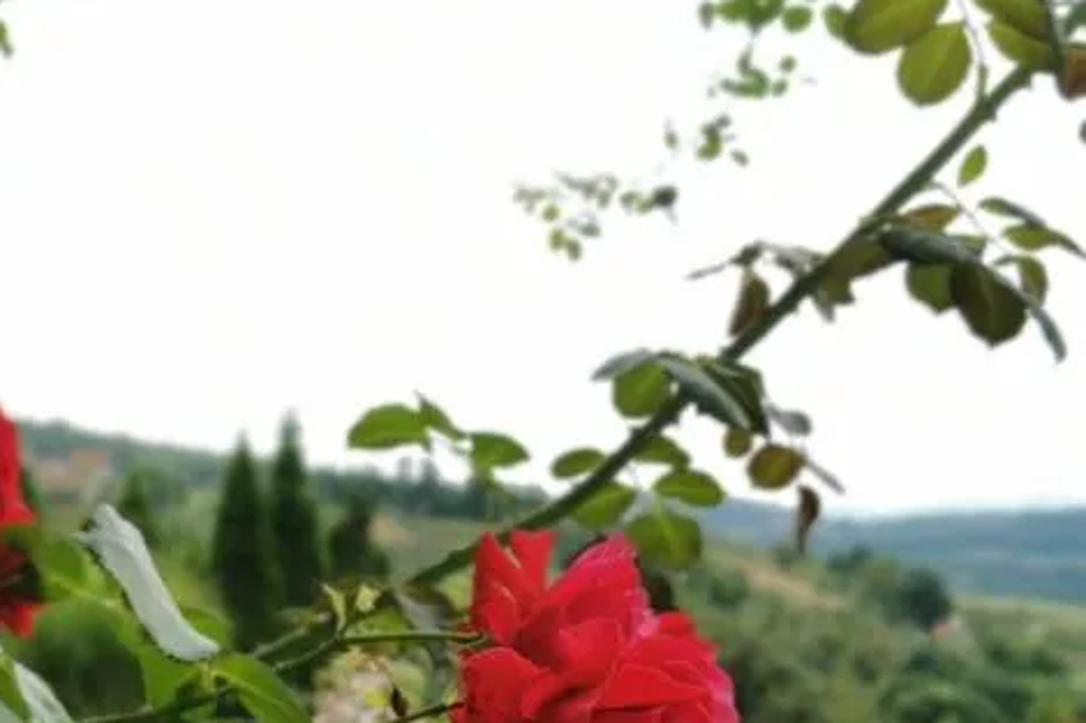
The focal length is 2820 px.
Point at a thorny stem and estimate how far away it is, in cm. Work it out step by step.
Position in the image: (752, 331)
Opposite edges: (410, 580), (1029, 77)
Apparent span = sqrt((1029 - 410)**2 + (580 - 77)**2) = 798 px
Physical span ~ 24.7 cm
Distance = focal length * physical span / apparent span = 2820 * 24.7 / 798 = 87.3 cm
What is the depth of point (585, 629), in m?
0.675
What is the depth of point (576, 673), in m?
0.673
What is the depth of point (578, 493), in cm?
87.9
